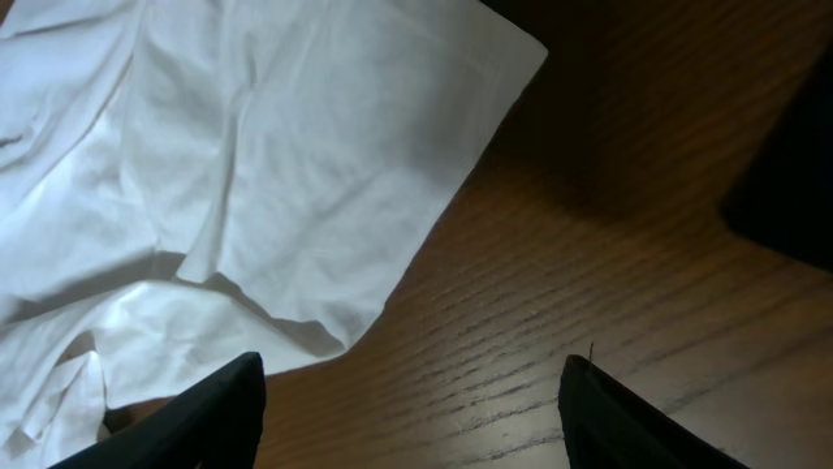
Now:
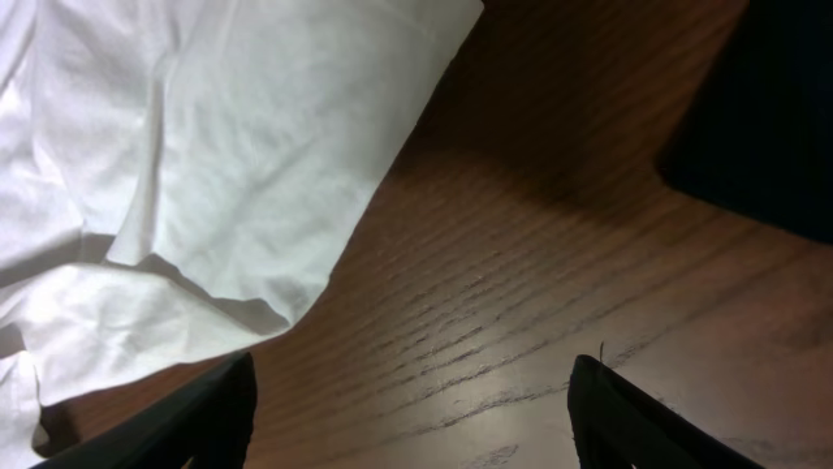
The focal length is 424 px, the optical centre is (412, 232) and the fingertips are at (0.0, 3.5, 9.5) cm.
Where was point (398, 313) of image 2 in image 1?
[450, 343]
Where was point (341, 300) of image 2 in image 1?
[395, 327]
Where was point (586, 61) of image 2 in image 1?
[648, 107]
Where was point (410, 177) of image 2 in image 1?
[469, 213]
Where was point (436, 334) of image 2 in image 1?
[488, 365]
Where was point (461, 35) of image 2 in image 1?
[525, 79]
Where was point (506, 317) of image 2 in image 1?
[559, 353]
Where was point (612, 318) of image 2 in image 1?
[670, 361]
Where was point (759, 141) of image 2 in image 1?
out of view
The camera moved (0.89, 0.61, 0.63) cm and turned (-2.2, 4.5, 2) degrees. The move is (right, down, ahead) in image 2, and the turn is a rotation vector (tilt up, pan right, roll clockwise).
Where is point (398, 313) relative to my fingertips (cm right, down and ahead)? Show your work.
Same point in image 1: (450, 343)
Lens distortion: small
With the camera's turn undone = (450, 343) rotated by (2.2, -4.5, -2) degrees = (420, 325)
Disparity in x = 420 − 398 = 22 px
Pixels from centre = 420 − 412 = 8 px
Depth = (focal length × move right − pixels from centre × move ahead) ÷ disparity = (424 × 0.89 − 8 × 0.63) ÷ 22 = (377.36 − 5.04) ÷ 22 = 372.32 ÷ 22 = 16.9 cm
Right of the camera = (x − centre x) × depth ÷ focal length = (398 − 412) × 16.9 ÷ 424 = -0.6 cm
Down from the camera = (y − centre y) × depth ÷ focal length = (313 − 232) × 16.9 ÷ 424 = 3.2 cm
Offset = (right, down, depth) − fingertips = (-0.6, 3.2, 16.9) − (0.0, 3.5, 9.5) = (-0.6, -0.3, 7.4) cm
Between the fingers? no
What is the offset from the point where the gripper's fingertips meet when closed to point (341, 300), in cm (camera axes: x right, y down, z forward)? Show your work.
Same point in image 1: (395, 327)
Lens distortion: small
With the camera's turn undone = (395, 327) rotated by (2.2, -4.5, -2) degrees = (365, 312)
Disparity in x = 365 − 341 = 24 px
Pixels from centre = 365 − 412 = -47 px
Depth = (focal length × move right − pixels from centre × move ahead) ÷ disparity = (424 × 0.89 − (-47) × 0.63) ÷ 24 = (377.36 − (-29.61)) ÷ 24 = 406.97 ÷ 24 = 17.0 cm
Right of the camera = (x − centre x) × depth ÷ focal length = (341 − 412) × 17.0 ÷ 424 = -2.8 cm
Down from the camera = (y − centre y) × depth ÷ focal length = (300 − 232) × 17.0 ÷ 424 = 2.7 cm
Offset = (right, down, depth) − fingertips = (-2.8, 2.7, 17.0) − (0.0, 3.5, 9.5) = (-2.8, -0.8, 7.5) cm
Between the fingers? no
